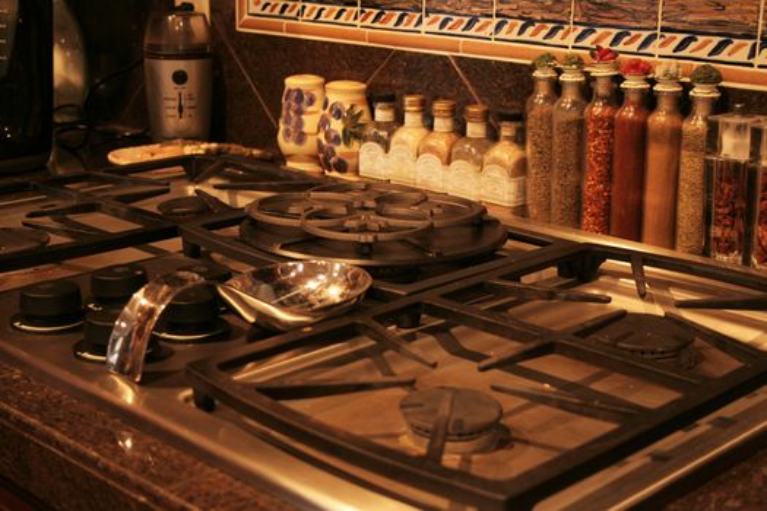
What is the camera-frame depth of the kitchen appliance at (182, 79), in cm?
220.4
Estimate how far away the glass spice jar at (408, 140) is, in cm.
191.9
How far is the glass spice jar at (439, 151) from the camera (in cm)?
187.9
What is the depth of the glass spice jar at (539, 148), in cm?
179.2
